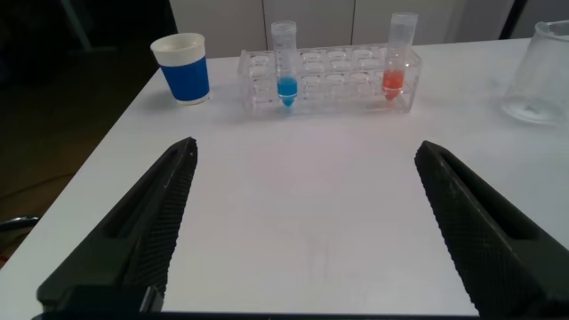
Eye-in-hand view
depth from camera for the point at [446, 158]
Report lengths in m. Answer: The camera sees the point at [446, 158] at a depth of 0.103 m.
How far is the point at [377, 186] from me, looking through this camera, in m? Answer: The depth of the point at [377, 186] is 0.306 m.
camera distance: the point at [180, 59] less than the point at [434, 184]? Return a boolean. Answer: False
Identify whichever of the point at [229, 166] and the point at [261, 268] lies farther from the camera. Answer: When the point at [229, 166] and the point at [261, 268] are compared by camera distance, the farther is the point at [229, 166].
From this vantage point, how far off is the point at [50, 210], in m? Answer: The z-distance from the camera to the point at [50, 210] is 0.314 m.
